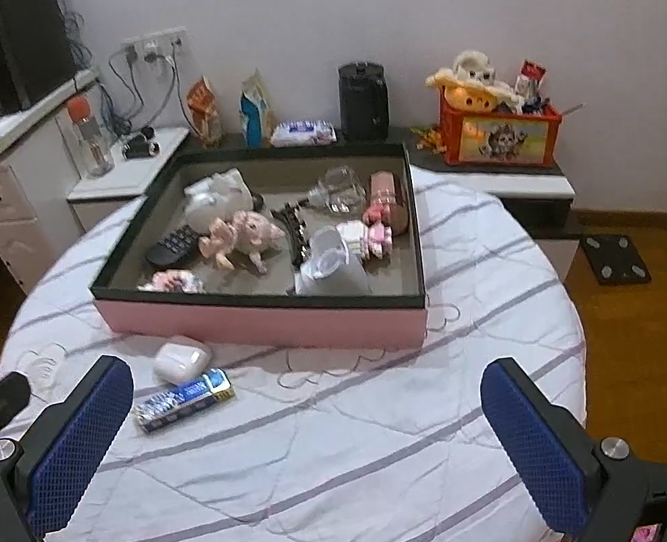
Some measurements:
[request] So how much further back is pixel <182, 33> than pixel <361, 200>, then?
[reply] 63.7cm
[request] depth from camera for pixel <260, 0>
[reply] 100.7cm
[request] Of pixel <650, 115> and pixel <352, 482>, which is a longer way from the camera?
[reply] Pixel <650, 115>
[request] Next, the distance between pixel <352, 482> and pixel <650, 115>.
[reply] 157.9cm
